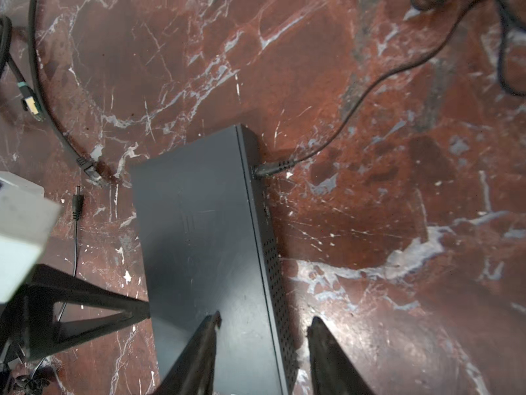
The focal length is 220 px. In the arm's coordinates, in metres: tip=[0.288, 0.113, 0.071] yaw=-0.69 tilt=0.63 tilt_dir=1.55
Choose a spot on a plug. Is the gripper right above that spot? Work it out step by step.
Plug: at (78, 201)
Going straight down, the gripper lands at: (295, 279)
Gap right in the image ≈ -0.235 m
Gap up in the image ≈ 0.050 m
Image right, in the arm's axes = (cos(yaw), sin(yaw)) = (cos(-0.69), sin(-0.69)) = (0.771, -0.637)
Image up, in the arm's axes = (-sin(yaw), cos(yaw)) = (0.637, 0.771)
Move = gap right × image right + gap up × image up = -0.235 × (0.771, -0.637) + 0.050 × (0.637, 0.771) = (-0.149, 0.188) m
New position = tip + move = (0.288, 0.113) + (-0.149, 0.188) = (0.139, 0.301) m
Length of the move = √((-0.149)² + 0.188²) = 0.240 m
Lined up (within 0.02 m)? 0.240 ≥ 0.02, so no
